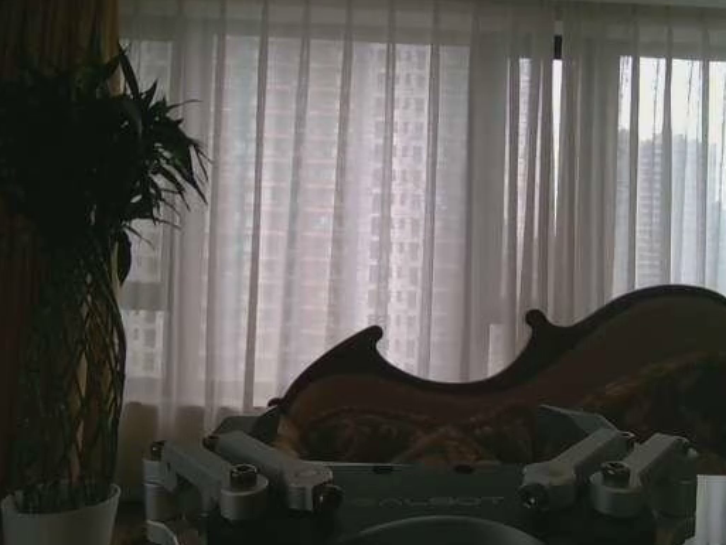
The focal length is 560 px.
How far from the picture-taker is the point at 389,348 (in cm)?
240.7

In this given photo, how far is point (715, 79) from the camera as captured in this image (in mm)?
2497

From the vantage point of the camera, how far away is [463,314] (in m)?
2.434

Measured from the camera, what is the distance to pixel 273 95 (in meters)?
2.475

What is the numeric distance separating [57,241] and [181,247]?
0.769 meters

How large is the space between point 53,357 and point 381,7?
1924 millimetres

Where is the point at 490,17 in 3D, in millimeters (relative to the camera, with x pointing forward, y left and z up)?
(2492, -568, 1138)

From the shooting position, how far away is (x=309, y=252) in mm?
2443

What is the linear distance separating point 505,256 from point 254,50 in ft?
4.705

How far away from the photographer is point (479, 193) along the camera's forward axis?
8.079 feet

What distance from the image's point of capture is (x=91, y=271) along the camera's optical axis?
173.7cm

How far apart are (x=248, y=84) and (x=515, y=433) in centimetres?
183.0

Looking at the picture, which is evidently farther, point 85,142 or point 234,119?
point 234,119

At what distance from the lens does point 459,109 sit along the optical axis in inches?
97.50

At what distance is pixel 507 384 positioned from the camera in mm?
1843

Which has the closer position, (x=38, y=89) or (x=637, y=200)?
(x=38, y=89)

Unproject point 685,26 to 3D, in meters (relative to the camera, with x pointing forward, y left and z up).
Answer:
(2.512, -1.475, 1.127)

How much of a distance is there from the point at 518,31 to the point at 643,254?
1145mm

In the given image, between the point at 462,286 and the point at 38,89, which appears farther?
the point at 462,286

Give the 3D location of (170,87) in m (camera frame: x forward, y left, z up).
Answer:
(2.487, 0.845, 0.814)

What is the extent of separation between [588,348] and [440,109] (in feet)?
4.064
